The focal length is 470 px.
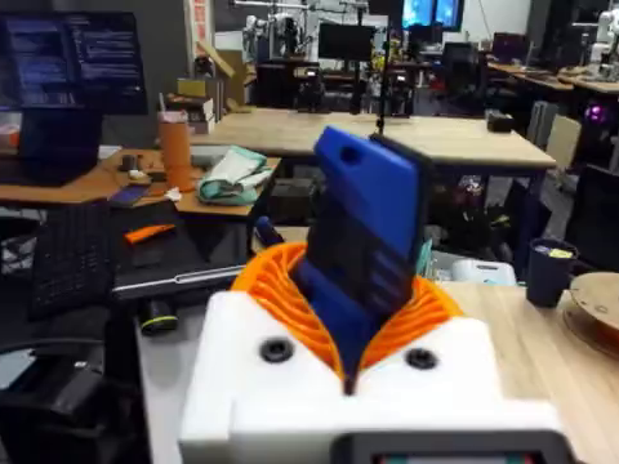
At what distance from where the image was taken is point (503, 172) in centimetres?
224.4

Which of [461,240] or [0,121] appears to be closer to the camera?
[0,121]

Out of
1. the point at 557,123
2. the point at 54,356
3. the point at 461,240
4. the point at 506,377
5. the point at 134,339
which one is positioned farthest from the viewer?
the point at 557,123

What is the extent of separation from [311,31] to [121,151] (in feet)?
11.79

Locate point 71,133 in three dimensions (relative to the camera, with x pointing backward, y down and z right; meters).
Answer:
(-1.862, -0.381, -0.914)

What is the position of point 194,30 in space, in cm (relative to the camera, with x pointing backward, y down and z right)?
(-320.3, -136.3, -77.5)

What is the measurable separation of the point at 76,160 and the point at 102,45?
0.44 meters

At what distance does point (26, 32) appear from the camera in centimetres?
181.4

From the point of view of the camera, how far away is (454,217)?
2.67 meters

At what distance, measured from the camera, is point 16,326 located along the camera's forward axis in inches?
54.38

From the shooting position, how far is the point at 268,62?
3.66m

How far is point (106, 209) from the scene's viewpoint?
1099 mm

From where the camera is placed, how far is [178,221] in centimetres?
103.6

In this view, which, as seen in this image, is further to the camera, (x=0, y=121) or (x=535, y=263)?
(x=0, y=121)

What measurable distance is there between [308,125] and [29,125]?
4.582 ft

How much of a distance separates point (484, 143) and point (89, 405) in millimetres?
2513

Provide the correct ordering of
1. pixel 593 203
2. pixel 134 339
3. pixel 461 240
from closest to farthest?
pixel 134 339, pixel 593 203, pixel 461 240

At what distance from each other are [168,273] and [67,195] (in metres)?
1.46

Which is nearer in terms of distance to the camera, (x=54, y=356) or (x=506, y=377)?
(x=54, y=356)

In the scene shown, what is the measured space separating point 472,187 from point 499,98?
2613 millimetres

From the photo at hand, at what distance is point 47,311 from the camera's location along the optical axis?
2.442ft

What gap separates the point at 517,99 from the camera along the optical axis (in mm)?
5050

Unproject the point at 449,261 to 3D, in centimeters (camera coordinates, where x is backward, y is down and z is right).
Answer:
(-101.9, 6.4, 30.6)
